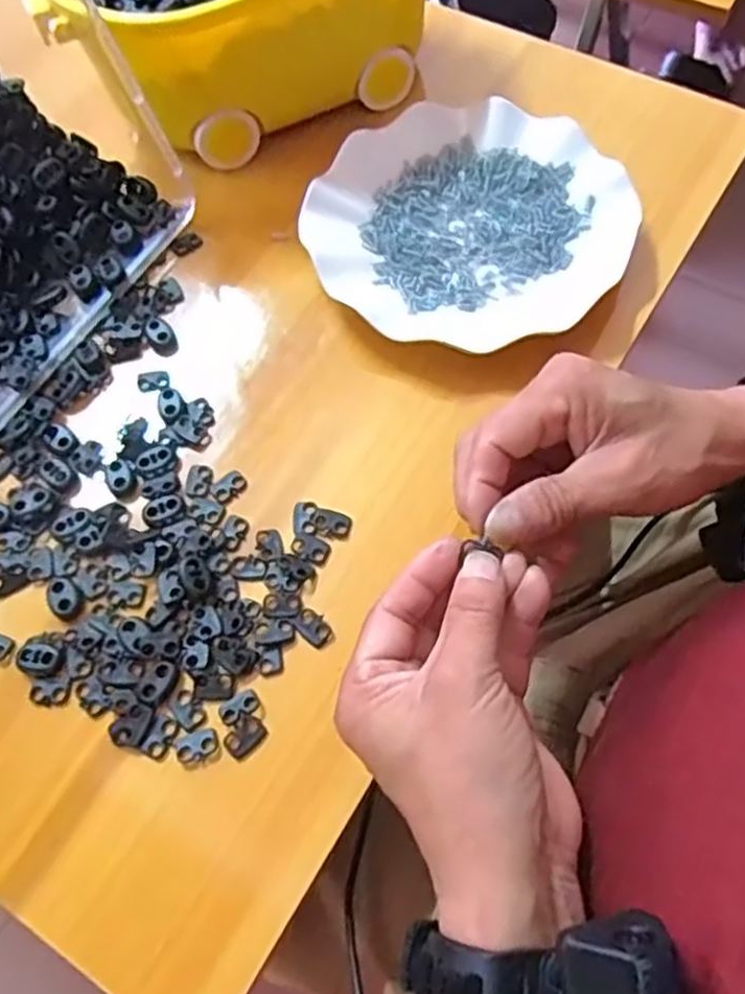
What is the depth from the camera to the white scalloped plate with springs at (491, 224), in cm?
45.1
